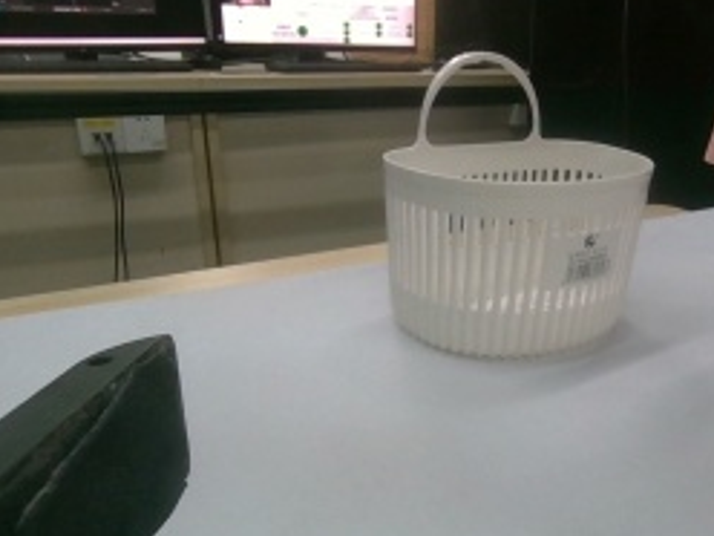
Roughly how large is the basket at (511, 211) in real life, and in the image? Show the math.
Physical span ≈ 13.8 cm
Edge pixels: (387, 182), (634, 239)
Apparent span = √((634 − 387)² + (239 − 182)²) = 253 px
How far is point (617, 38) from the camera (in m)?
1.331
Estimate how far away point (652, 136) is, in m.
1.283
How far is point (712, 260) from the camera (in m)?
0.503
